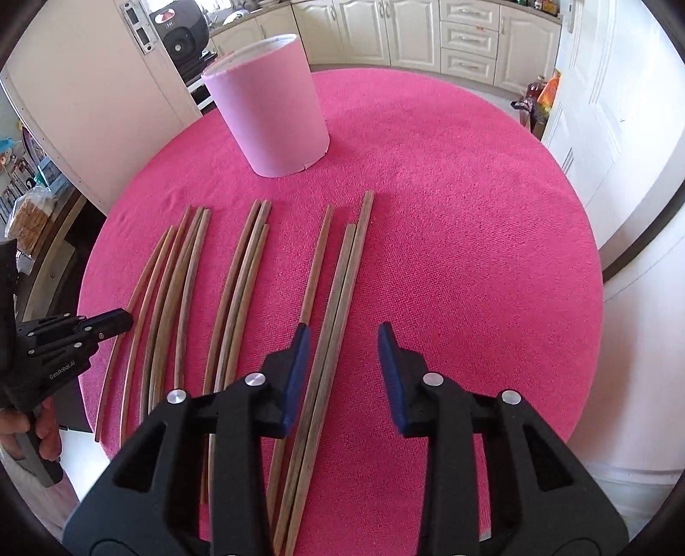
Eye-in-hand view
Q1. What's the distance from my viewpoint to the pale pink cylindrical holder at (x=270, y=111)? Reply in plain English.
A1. The distance between the lens and the pale pink cylindrical holder at (x=270, y=111) is 16.3cm.

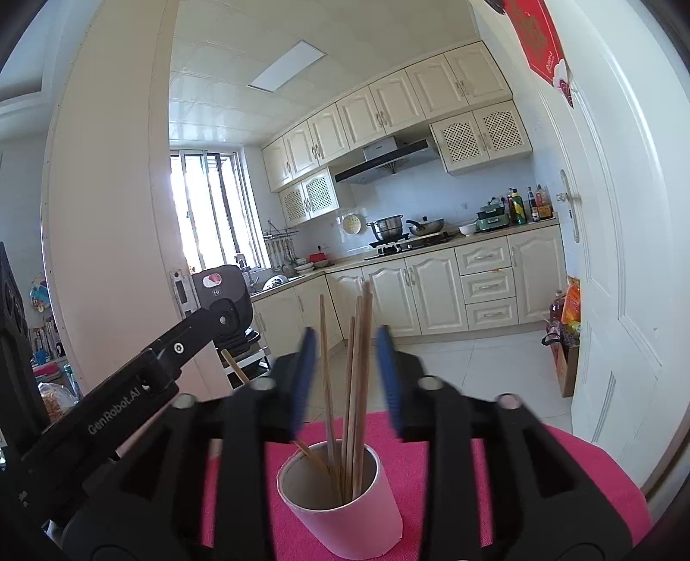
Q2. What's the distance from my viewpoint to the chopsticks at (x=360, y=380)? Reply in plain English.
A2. The distance between the lens and the chopsticks at (x=360, y=380) is 19.4cm.

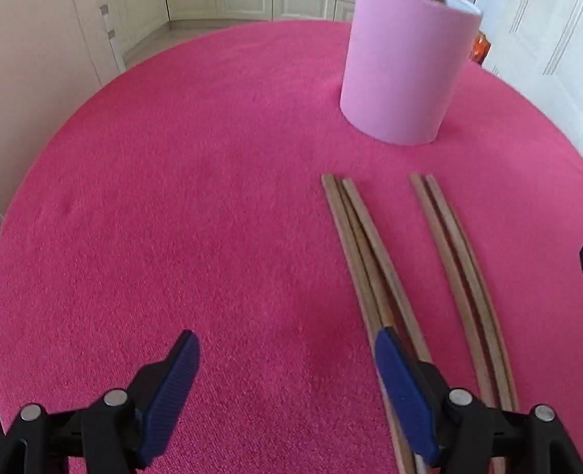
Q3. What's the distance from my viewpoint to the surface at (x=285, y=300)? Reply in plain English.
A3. The distance between the lens and the surface at (x=285, y=300) is 14.9cm.

